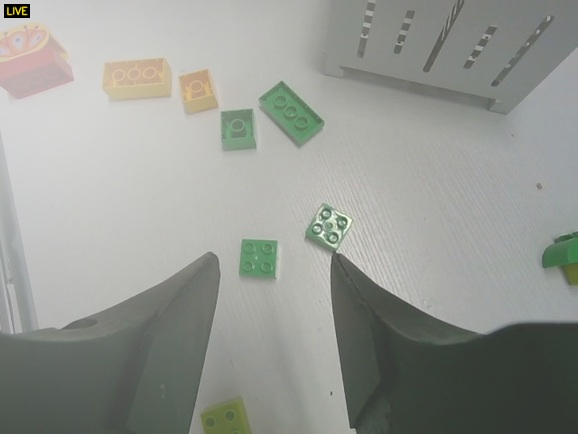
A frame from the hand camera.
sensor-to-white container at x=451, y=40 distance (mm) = 285
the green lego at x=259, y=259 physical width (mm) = 31
